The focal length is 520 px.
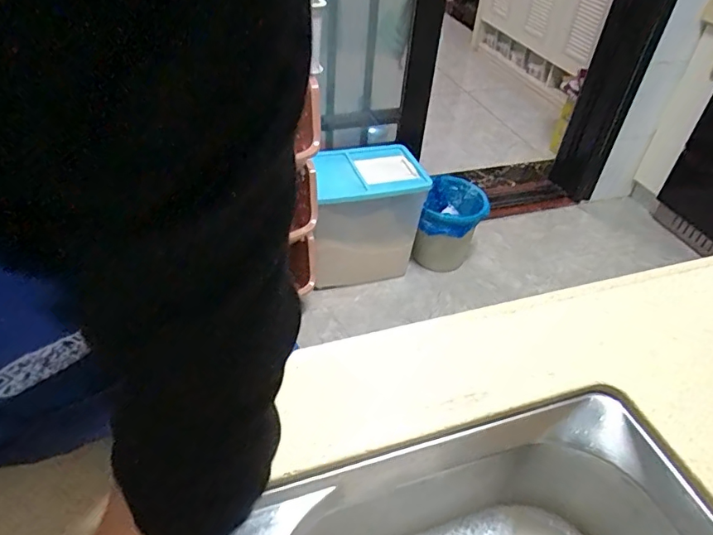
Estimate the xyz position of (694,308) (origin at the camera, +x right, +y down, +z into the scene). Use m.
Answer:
(0.424, 0.051, 0.651)

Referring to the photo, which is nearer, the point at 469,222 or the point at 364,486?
the point at 364,486

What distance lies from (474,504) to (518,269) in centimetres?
144.2

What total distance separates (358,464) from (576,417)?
9.37 inches

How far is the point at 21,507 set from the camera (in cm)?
41.0

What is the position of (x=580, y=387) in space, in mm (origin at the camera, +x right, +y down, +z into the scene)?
(230, 124, 535)

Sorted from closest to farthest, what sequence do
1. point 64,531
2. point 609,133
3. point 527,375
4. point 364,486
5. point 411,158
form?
point 64,531, point 364,486, point 527,375, point 411,158, point 609,133

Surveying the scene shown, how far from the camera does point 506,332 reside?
1.913ft

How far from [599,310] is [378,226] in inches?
44.10

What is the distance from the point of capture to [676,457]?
488 mm

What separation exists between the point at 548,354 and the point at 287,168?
1.419 feet

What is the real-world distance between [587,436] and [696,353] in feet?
0.58

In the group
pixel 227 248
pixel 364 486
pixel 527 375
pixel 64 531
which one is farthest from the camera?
pixel 527 375

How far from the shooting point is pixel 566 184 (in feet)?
7.55

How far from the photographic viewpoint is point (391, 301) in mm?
1757

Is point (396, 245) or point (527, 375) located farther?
point (396, 245)

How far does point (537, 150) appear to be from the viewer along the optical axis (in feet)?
8.55

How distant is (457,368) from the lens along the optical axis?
1.764 feet

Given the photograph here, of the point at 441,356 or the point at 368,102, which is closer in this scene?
the point at 441,356

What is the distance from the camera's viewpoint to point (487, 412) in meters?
0.50

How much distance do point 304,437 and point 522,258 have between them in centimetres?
168.6

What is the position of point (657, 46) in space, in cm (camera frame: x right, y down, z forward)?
(119.6, -87.9, 206.7)

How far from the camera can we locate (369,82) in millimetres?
1863
